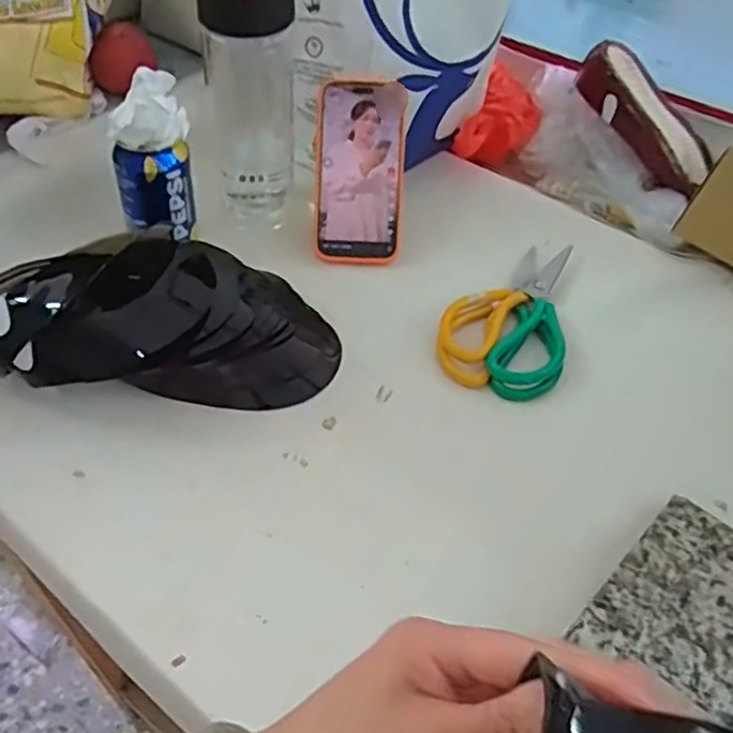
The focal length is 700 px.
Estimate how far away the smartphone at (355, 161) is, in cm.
65.5
